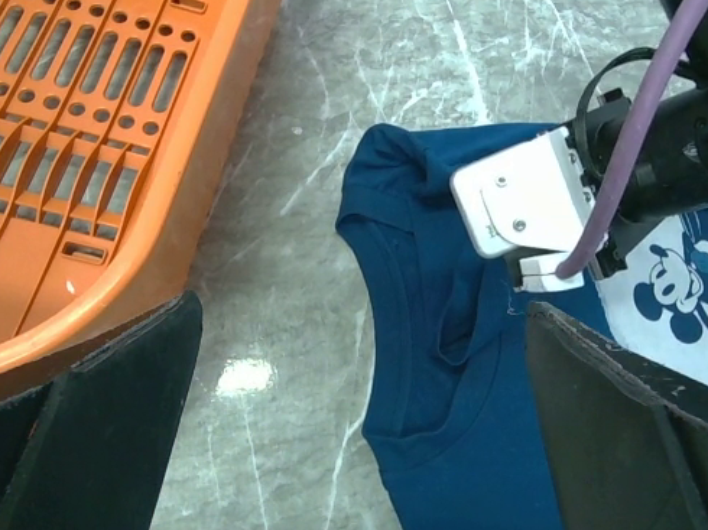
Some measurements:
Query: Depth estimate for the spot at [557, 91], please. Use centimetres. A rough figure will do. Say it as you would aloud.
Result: Forty-five centimetres.
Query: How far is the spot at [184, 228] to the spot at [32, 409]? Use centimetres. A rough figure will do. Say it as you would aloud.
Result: Twenty-one centimetres.
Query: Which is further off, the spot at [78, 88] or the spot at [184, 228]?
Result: The spot at [78, 88].
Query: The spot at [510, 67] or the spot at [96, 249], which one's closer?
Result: The spot at [96, 249].
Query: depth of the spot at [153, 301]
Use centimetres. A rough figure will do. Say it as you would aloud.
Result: Twenty-seven centimetres.
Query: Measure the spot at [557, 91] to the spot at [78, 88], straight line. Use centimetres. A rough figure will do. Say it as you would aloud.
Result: Thirty-six centimetres.
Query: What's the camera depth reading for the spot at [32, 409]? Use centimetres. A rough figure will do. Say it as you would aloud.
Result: Eight centimetres.
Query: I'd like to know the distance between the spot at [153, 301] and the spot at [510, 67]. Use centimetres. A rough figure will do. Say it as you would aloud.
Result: Thirty-four centimetres.
